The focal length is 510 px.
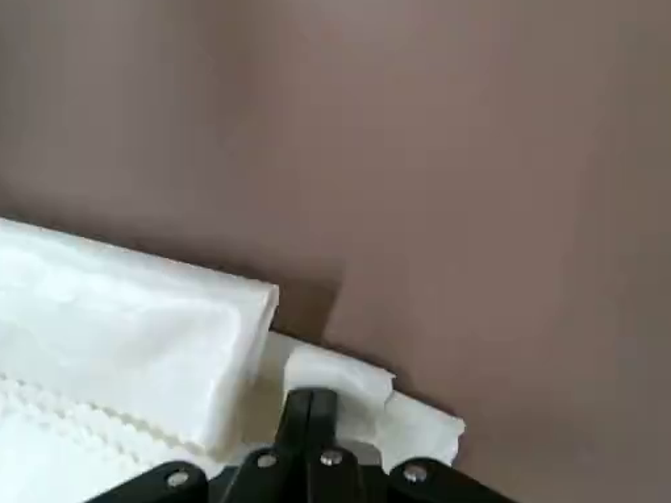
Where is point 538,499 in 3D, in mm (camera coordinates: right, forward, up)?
(59, 147, -72)

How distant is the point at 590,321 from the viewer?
15.2 centimetres

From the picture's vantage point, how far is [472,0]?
0.173 metres

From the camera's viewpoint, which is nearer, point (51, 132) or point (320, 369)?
point (320, 369)

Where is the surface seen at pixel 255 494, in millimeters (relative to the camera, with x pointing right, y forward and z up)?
(-15, 98, -46)

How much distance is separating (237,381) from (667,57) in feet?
0.557

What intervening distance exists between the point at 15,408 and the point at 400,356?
4.95 inches

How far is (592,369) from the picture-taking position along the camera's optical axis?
5.92 inches

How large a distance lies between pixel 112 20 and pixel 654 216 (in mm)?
204

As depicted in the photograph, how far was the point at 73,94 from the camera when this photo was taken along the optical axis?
0.628 feet

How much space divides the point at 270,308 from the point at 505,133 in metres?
0.094

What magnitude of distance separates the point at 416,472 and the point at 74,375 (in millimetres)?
114

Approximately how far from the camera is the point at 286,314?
16.7 cm

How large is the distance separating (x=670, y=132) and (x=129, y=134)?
0.601 feet

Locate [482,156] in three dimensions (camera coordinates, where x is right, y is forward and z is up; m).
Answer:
(0.048, 0.165, 0.031)

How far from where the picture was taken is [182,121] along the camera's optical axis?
0.183 m

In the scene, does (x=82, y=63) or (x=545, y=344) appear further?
(x=82, y=63)

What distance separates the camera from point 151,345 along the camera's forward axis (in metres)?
0.153

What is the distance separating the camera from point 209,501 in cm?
10.5

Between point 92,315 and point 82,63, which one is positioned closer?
point 92,315

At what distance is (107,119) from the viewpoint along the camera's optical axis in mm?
187
